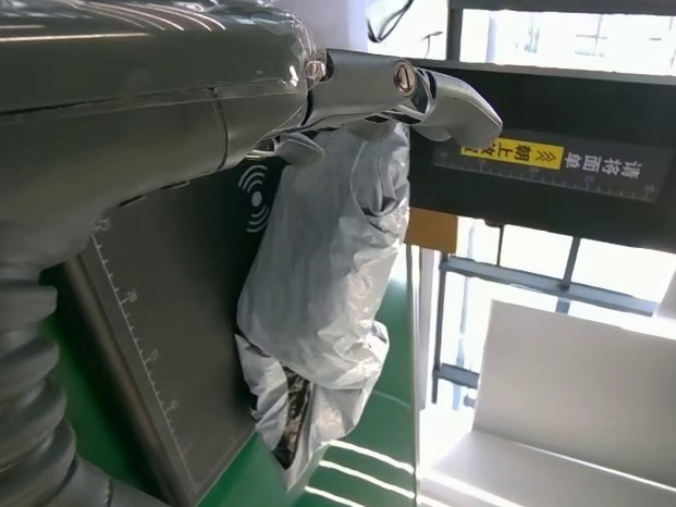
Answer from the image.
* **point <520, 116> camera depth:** 40.4 cm
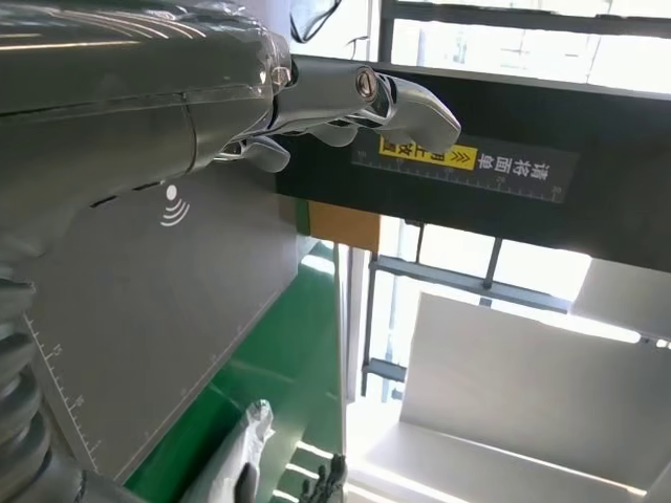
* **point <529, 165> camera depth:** 40.4 cm
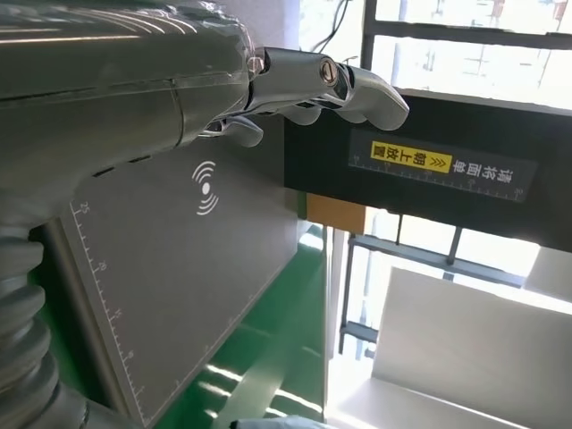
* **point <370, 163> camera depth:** 46.6 cm
